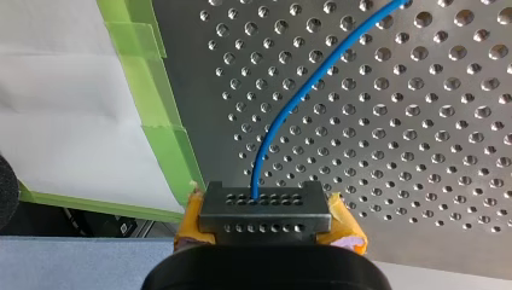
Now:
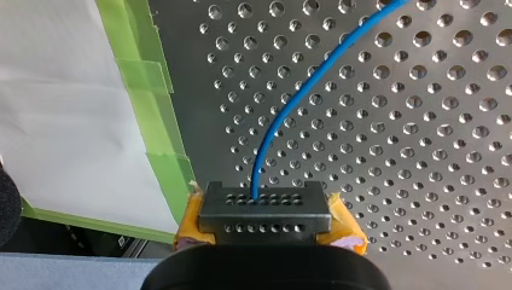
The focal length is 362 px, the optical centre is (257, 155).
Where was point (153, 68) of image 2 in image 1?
[145, 30]
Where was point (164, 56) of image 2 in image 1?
[156, 19]
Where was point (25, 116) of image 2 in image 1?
[17, 93]
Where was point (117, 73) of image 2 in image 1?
[108, 39]
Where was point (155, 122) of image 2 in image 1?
[149, 91]
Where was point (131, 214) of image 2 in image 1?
[129, 193]
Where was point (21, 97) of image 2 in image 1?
[11, 72]
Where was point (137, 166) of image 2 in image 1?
[132, 140]
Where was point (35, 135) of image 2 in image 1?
[28, 113]
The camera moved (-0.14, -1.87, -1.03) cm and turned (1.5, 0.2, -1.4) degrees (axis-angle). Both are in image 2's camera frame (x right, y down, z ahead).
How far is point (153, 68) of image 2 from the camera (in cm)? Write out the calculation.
In image 1: (145, 30)
Lens distortion: small
With the camera's turn undone = (145, 30) rotated by (-1.5, -0.2, 1.4) degrees = (148, 38)
Shift in y = 38 - 68 = -30 px
Pixels from centre = 38 - 155 = -117 px
Depth = (focal length * move down - pixels from centre * move ahead) / shift = (362 * (-1.87) - (-117) * (-1.03)) / (-30) = (-676.94 - 120.51) / (-30) = -797.45 / (-30) = 26.6 cm
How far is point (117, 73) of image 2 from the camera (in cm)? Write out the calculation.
In image 1: (108, 39)
Lens distortion: small
With the camera's turn undone = (108, 39) rotated by (-1.5, -0.2, 1.4) degrees = (110, 46)
Shift in y = 46 - 73 = -27 px
Pixels from centre = 46 - 155 = -109 px
Depth = (focal length * move down - pixels from centre * move ahead) / shift = (362 * (-1.87) - (-109) * (-1.03)) / (-27) = (-676.94 - 112.27) / (-27) = -789.21 / (-27) = 29.2 cm
